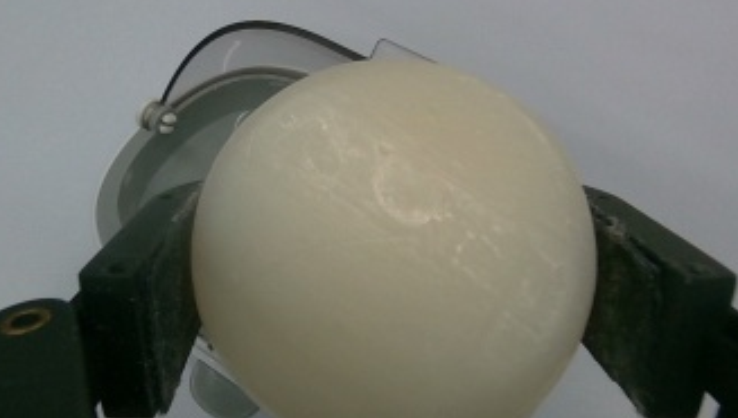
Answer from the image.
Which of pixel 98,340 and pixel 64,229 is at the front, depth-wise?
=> Pixel 98,340.
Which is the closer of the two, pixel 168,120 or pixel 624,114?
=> Pixel 168,120.
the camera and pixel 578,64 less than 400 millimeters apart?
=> Yep.
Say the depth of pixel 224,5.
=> 211 millimeters.
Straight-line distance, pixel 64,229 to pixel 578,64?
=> 210 millimeters.
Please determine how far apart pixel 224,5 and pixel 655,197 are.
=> 189 millimeters.
